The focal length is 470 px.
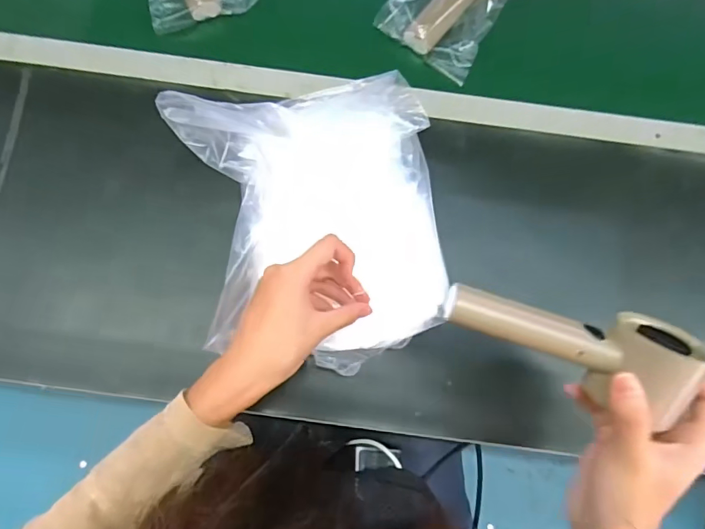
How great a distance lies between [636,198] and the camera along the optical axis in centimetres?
48.0

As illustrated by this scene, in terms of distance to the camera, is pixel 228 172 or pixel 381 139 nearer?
pixel 228 172

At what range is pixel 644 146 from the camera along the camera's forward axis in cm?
49.2

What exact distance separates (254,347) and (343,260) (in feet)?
0.308

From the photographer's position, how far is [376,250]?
439 millimetres

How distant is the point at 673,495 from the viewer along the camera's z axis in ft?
0.982

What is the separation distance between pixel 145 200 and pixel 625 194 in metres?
0.476

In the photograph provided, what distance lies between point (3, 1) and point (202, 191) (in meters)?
0.299

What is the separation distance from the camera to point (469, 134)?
0.478m

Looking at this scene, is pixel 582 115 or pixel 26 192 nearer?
pixel 26 192

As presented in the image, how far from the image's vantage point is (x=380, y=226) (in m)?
0.439

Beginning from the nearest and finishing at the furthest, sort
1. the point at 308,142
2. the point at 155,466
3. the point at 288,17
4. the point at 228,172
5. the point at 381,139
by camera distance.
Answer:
the point at 155,466 < the point at 228,172 < the point at 308,142 < the point at 381,139 < the point at 288,17

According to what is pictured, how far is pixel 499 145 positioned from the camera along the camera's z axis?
480 mm

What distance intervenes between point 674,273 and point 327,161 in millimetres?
360

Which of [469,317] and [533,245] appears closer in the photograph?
[469,317]

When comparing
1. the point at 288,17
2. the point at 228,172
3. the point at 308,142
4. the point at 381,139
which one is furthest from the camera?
the point at 288,17

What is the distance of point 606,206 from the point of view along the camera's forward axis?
18.86 inches

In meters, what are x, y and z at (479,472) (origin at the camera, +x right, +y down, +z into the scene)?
(0.139, 0.229, 0.526)

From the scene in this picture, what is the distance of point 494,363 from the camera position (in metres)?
0.486

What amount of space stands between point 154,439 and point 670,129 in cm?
55.1

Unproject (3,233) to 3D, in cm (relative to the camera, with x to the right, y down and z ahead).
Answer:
(-32.7, -2.9, 41.2)

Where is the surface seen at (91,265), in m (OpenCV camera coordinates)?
(-0.258, 0.001, 0.441)

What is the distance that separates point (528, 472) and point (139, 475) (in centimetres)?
38.8
